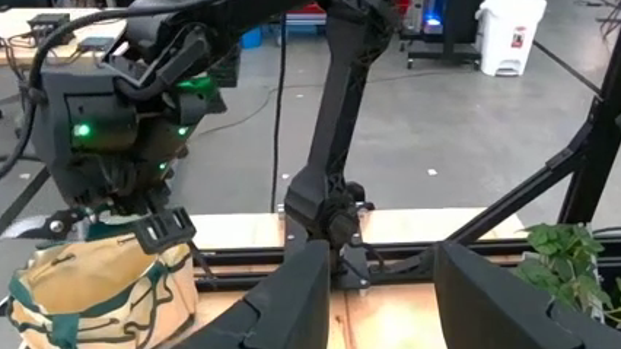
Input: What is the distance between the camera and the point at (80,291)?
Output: 546 millimetres
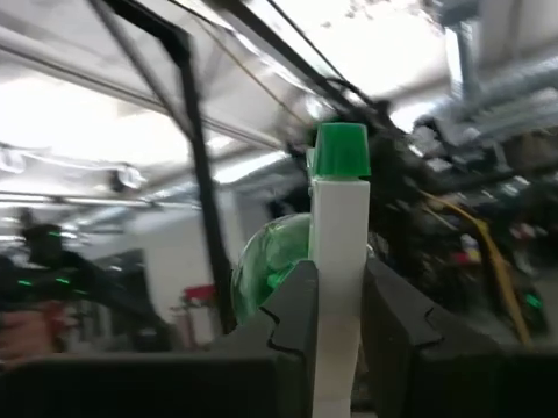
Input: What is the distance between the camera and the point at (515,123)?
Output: 5044 millimetres
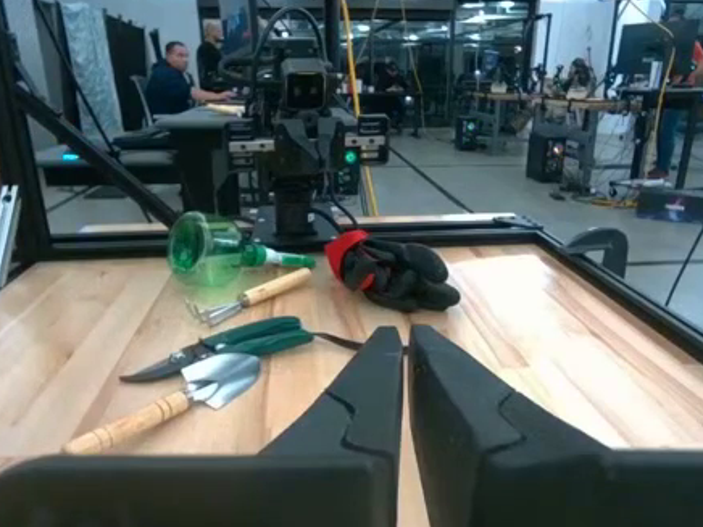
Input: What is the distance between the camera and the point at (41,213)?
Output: 715 millimetres
